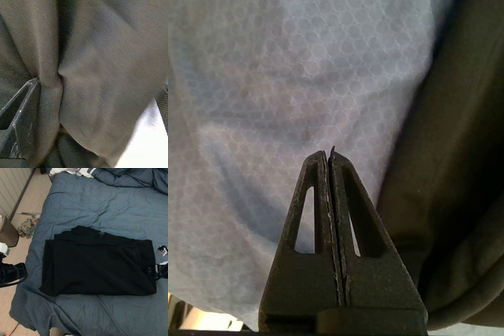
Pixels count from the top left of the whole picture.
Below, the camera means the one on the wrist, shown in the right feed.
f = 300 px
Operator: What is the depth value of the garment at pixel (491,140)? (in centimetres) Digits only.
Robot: 19.4
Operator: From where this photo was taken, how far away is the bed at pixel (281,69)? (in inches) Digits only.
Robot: 6.6
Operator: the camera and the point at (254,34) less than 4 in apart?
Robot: Nope.
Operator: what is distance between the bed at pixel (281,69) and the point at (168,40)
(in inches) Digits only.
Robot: 3.5
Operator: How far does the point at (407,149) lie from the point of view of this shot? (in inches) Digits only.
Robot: 7.4
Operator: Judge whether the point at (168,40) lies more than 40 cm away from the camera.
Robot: Nope.
